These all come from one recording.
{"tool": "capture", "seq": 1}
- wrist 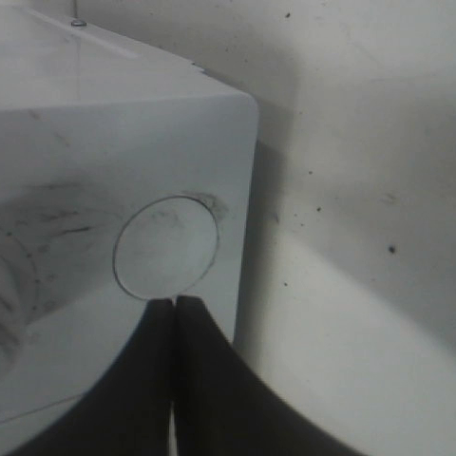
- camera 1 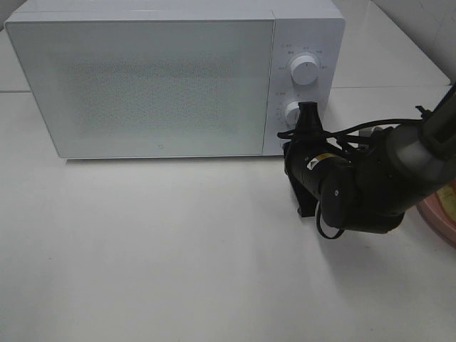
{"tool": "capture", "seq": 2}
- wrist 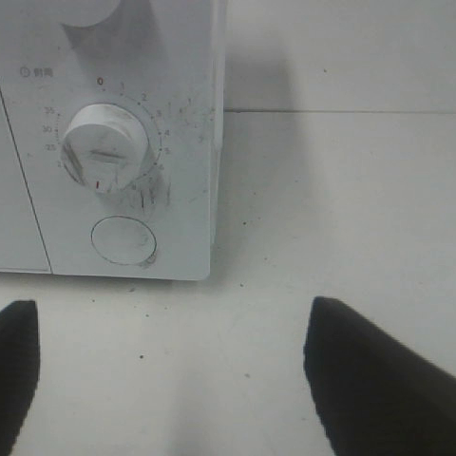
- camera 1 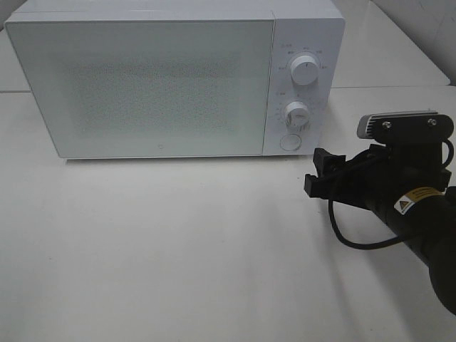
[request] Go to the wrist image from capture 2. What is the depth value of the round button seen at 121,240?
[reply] around 26 cm
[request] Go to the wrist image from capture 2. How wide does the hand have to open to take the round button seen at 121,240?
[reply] around 4 cm
